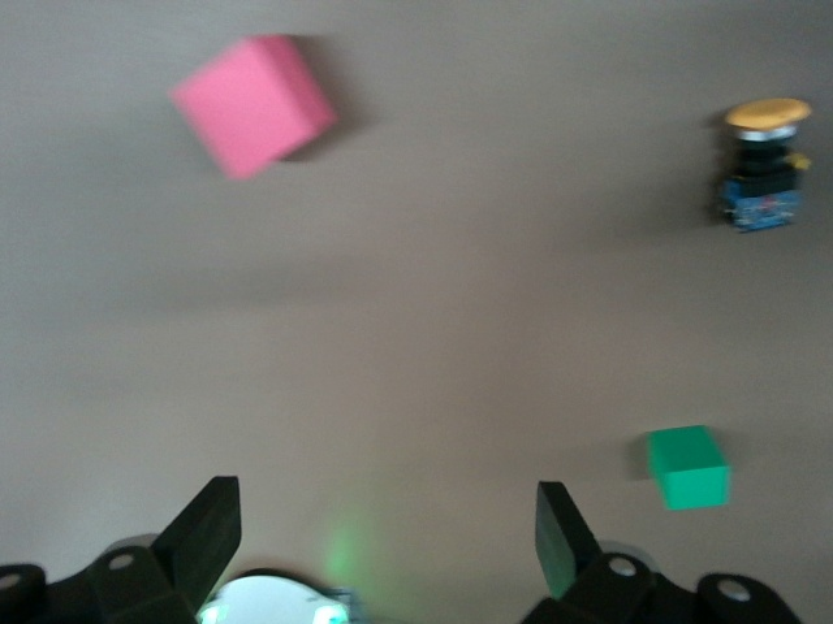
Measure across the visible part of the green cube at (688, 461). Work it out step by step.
True span ≈ 6.8 cm
Opposite edges: (685, 428), (694, 507)
Span in pixels = sqrt((694 - 685)^2 + (507 - 428)^2) = 80 px
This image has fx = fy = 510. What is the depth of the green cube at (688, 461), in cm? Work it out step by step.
Depth = focal length * true span / span in pixels = 510 * 6.8 / 80 = 43.4 cm
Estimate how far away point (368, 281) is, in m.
0.409
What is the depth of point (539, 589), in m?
0.604
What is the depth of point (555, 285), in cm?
39.9
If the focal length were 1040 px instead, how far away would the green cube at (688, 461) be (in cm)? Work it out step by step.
Depth = focal length * true span / span in pixels = 1040 * 6.8 / 80 = 88.4 cm
